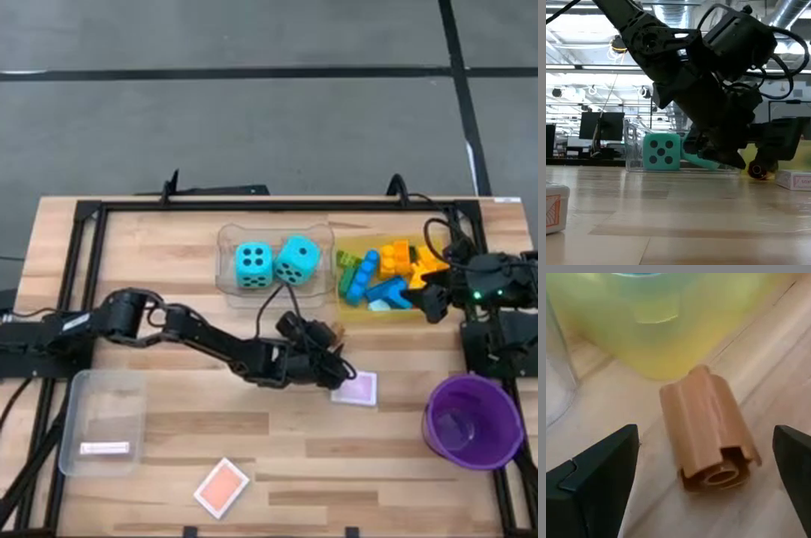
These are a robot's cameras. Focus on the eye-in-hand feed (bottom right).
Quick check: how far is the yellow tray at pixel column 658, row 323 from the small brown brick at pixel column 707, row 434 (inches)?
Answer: 2.2 in
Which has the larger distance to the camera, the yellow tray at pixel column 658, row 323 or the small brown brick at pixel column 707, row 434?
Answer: the yellow tray
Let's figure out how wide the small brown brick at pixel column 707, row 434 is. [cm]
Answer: 2.9 cm
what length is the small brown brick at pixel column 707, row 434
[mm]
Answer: 47 mm
